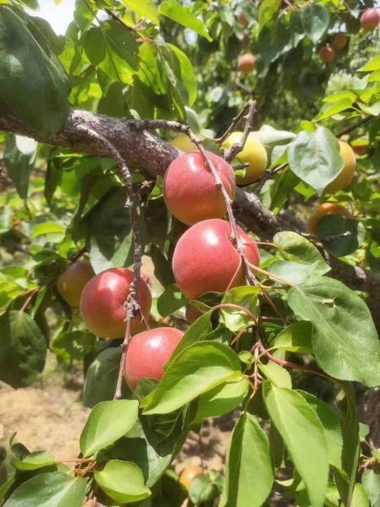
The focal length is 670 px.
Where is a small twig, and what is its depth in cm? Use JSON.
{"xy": [137, 252], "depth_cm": 41.0}
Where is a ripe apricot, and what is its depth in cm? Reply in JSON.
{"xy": [210, 258], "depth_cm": 38.1}
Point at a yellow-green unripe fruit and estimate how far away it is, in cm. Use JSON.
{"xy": [249, 158], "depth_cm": 57.1}
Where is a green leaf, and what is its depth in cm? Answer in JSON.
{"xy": [192, 376], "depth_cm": 33.6}
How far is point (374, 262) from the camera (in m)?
0.627
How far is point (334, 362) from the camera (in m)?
0.337
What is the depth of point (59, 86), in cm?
40.3
